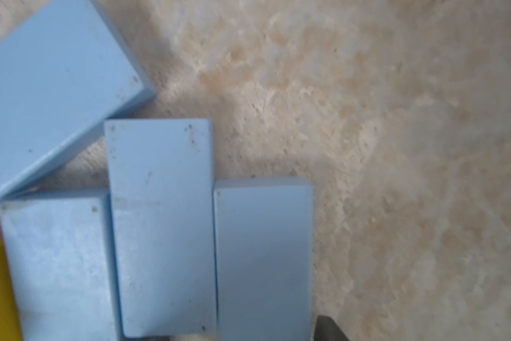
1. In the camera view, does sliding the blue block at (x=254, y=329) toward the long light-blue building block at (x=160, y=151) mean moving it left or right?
Left.
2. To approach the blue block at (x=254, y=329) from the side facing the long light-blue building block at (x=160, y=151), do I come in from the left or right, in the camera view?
Left.
